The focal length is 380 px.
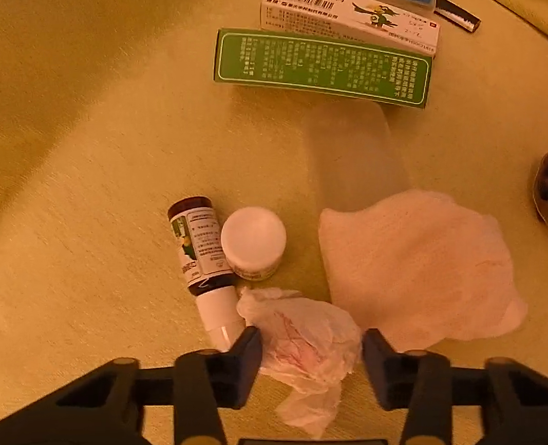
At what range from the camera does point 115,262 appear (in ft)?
0.638

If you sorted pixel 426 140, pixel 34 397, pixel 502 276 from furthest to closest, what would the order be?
pixel 426 140, pixel 34 397, pixel 502 276

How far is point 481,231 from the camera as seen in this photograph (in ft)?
0.480

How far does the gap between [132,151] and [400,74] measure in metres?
0.157

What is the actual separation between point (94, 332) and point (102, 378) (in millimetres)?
110

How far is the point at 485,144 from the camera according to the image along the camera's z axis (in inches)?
8.77

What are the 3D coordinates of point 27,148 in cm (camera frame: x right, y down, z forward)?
(-15.6, -4.8, 20.4)

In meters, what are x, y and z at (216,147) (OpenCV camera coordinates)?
(-0.034, -0.043, 0.221)

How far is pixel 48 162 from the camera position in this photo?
8.56 inches

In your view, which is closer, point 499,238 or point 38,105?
point 499,238

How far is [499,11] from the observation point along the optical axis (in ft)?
0.921

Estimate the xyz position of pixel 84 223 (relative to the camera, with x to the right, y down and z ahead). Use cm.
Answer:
(-10.9, -0.1, 20.4)

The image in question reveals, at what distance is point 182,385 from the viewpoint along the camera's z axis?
8.3cm

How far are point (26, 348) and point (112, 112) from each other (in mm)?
153

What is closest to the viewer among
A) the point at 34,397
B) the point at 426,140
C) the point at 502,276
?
the point at 502,276

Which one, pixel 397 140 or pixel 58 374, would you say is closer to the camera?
pixel 58 374

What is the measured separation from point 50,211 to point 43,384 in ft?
0.328

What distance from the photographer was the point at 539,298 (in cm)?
18.5

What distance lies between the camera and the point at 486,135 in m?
0.226

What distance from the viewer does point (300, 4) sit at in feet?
0.749

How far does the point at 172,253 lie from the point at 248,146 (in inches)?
2.94

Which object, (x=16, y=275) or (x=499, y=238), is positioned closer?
(x=499, y=238)

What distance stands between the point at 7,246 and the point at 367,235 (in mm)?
210
